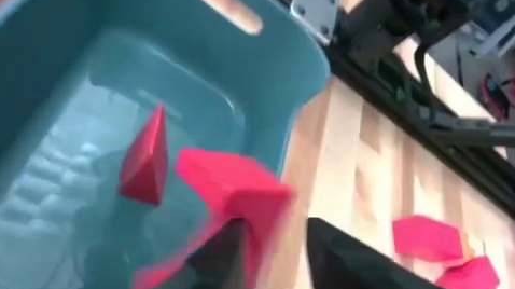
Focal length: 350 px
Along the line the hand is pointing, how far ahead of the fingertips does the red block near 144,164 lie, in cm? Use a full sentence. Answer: In the pointing direction, the distance still to close between the jaws and the red block near 144,164 is 7.8 cm.
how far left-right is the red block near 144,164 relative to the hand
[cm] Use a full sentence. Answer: To line the gripper up with the red block near 144,164, it needs to move 6.2 cm left.
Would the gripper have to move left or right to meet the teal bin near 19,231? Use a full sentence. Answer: Compared with the jaws, the teal bin near 19,231 is off to the left.
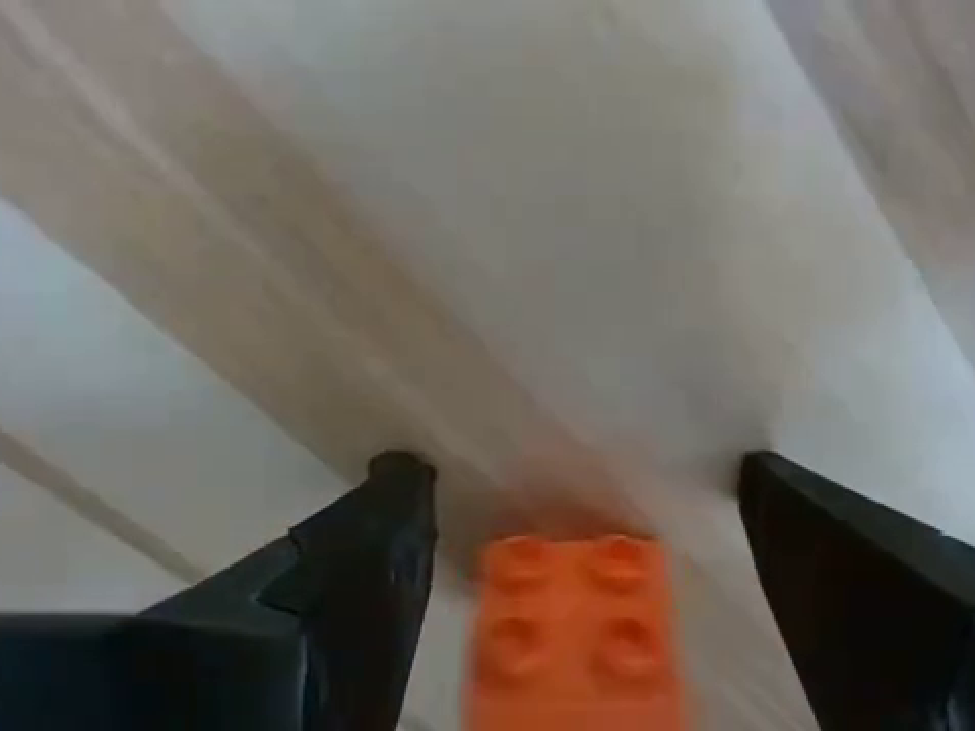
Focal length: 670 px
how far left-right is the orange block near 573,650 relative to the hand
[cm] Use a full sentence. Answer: To line the gripper up with the orange block near 573,650, it needs to move 0.5 cm left.
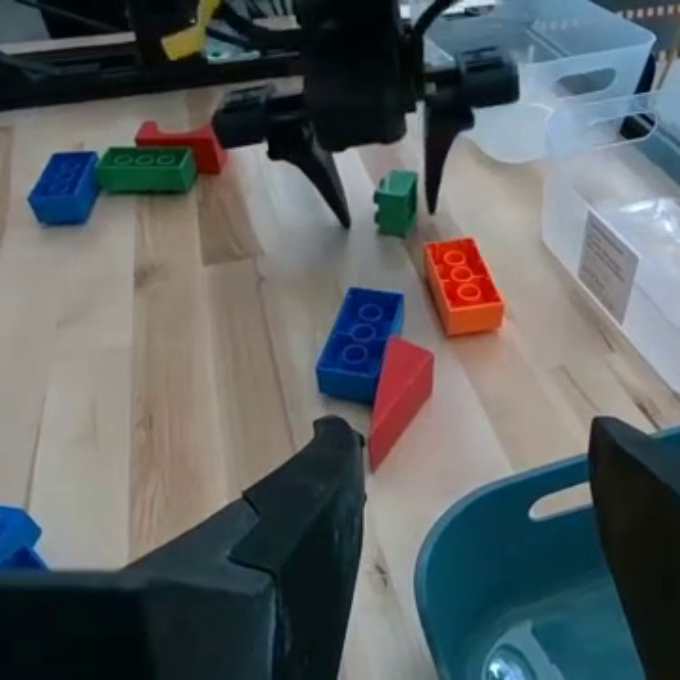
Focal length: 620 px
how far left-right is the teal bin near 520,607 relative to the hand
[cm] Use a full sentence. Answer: To line the gripper up with the teal bin near 520,607, it needs to move 2.9 cm right.
